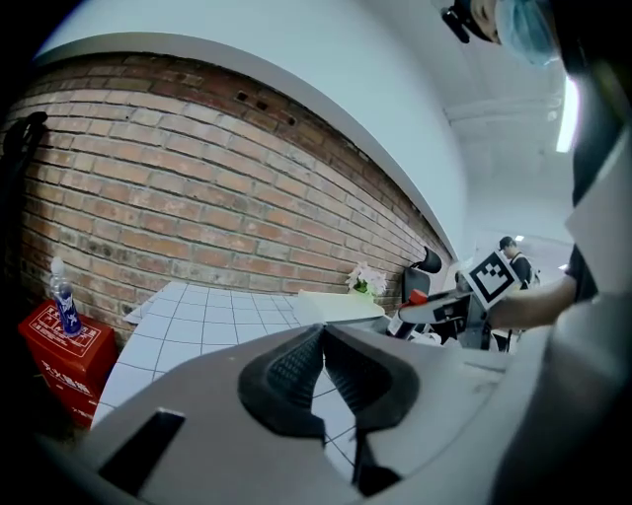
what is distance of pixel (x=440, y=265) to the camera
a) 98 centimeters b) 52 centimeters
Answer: a
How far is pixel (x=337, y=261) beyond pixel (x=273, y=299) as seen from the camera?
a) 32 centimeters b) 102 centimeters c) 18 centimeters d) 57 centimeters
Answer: c
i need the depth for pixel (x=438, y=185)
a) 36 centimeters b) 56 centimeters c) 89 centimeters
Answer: c
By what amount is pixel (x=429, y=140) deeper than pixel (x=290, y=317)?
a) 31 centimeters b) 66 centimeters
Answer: a
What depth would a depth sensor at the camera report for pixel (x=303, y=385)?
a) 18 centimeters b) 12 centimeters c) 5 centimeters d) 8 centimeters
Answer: d
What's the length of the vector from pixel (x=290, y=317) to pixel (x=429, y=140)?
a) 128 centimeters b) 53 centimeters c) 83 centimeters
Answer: a
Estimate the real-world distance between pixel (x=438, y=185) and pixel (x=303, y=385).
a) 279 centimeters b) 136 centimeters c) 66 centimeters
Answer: b
